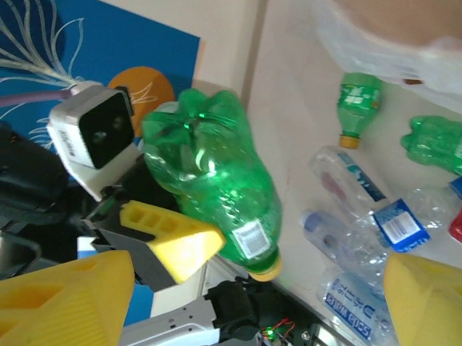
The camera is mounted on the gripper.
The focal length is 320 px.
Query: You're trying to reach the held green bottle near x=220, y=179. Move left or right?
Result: left
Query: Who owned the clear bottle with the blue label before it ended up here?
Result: Can't tell from the photo.
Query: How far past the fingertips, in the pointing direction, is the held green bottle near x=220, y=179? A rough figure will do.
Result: approx. 7 cm
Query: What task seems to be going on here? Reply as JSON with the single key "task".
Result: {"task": "picking up and sorting empty plastic bottles"}
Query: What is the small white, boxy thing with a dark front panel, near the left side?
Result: It looks like a small camera.
